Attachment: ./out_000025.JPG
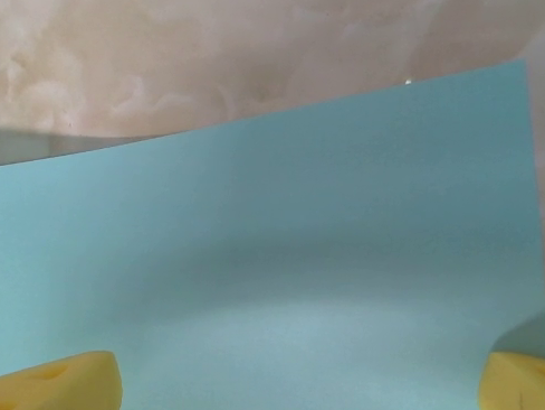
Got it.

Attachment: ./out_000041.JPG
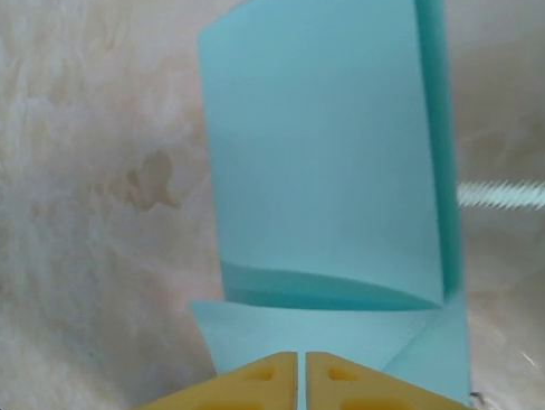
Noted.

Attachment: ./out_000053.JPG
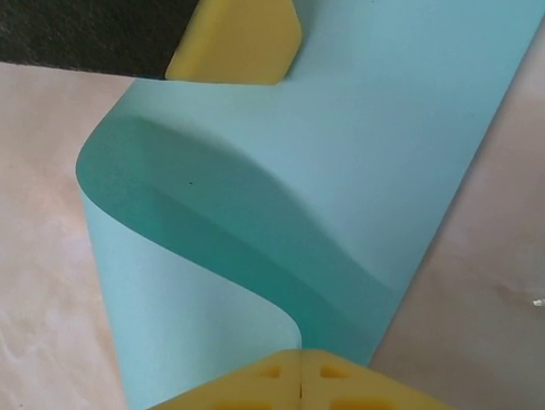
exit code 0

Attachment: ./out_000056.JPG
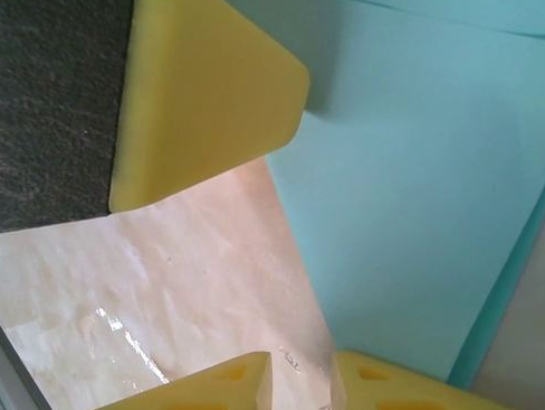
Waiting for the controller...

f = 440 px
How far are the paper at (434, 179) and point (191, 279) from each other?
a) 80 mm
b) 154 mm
a) 80 mm
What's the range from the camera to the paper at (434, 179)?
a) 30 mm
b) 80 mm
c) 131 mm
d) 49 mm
b) 80 mm
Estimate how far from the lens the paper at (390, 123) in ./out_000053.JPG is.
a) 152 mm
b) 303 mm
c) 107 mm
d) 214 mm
c) 107 mm
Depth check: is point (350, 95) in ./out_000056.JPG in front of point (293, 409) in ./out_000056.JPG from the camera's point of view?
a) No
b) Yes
b) Yes
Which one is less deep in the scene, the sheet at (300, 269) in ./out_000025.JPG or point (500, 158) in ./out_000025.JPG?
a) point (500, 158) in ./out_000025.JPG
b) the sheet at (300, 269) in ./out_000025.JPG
a) point (500, 158) in ./out_000025.JPG
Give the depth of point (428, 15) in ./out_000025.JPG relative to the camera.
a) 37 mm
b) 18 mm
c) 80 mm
c) 80 mm
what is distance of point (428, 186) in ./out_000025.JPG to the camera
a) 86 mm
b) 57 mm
a) 86 mm
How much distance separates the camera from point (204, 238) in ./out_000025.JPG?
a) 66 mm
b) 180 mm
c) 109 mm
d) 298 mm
c) 109 mm
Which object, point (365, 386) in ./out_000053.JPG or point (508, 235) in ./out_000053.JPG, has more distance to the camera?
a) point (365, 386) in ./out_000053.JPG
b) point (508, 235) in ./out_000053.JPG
b) point (508, 235) in ./out_000053.JPG
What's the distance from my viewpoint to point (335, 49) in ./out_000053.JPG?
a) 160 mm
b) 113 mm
b) 113 mm
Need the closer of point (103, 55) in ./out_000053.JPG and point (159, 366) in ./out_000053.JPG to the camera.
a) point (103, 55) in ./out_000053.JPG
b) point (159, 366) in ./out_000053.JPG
a) point (103, 55) in ./out_000053.JPG
